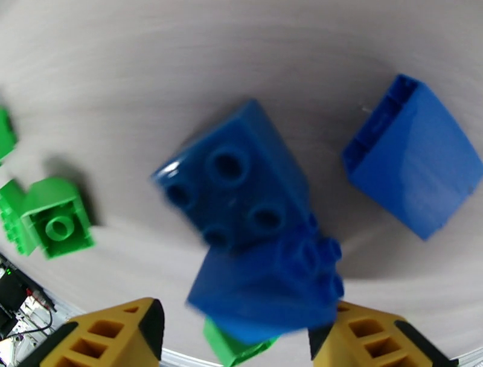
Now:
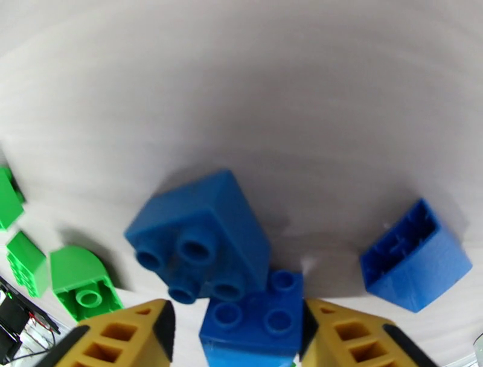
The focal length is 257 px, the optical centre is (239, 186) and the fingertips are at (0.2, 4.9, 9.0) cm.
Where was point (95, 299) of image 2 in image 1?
[65, 230]
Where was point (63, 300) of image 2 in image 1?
[36, 234]
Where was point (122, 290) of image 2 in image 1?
[97, 227]
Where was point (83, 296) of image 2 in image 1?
[52, 225]
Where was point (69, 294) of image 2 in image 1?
[40, 225]
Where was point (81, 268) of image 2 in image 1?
[55, 193]
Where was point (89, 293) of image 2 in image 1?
[58, 220]
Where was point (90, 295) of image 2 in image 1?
[60, 225]
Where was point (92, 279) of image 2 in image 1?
[61, 203]
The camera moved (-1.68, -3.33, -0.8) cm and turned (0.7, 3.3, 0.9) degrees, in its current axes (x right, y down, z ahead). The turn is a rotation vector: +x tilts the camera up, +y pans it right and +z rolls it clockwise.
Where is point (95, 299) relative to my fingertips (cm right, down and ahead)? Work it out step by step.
Same point in image 1: (65, 230)
Lens distortion: too large to triangulate
Depth by eye ≈ 10.4 cm
Right of the camera ≈ -7.3 cm
Down from the camera ≈ 5.7 cm
From the fingertips = (right, down, depth) - fingertips = (-7.3, 5.7, 10.4) - (0.2, 4.9, 9.0) = (-7.5, 0.8, 1.4) cm
If I closed now, would that point be between the fingertips? no
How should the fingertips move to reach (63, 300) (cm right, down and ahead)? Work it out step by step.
Same point in image 1: (36, 234)
Lens distortion: too large to triangulate
Depth by eye ≈ 9.0 cm
Right of the camera ≈ -8.6 cm
Down from the camera ≈ 5.5 cm
From the fingertips = (right, down, depth) - fingertips = (-8.6, 5.5, 9.0) - (0.2, 4.9, 9.0) = (-8.8, 0.6, 0.0) cm
If I closed now, would that point be between the fingertips? no
